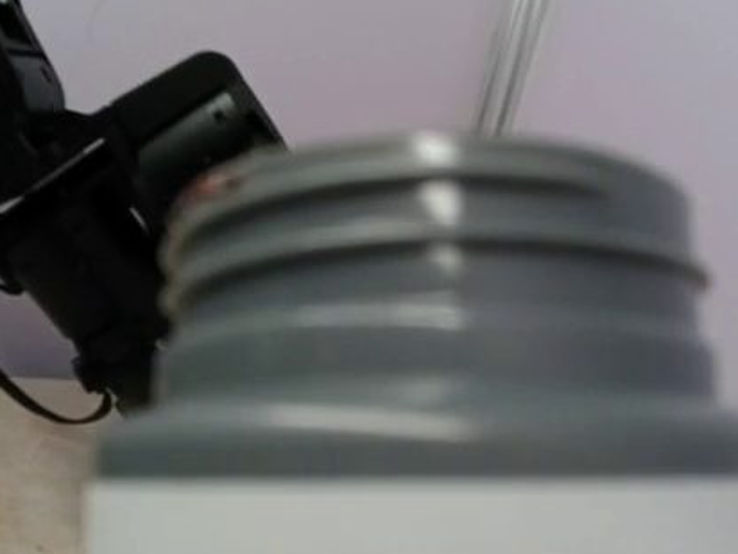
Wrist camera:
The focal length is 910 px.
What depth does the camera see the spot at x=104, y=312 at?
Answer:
367 millimetres
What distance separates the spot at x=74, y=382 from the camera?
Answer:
725 millimetres
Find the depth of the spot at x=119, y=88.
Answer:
733 millimetres
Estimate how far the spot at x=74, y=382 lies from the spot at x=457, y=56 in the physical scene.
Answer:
484 millimetres
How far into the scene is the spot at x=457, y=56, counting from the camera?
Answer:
906 millimetres
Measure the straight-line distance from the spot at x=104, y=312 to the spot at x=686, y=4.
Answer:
600 millimetres
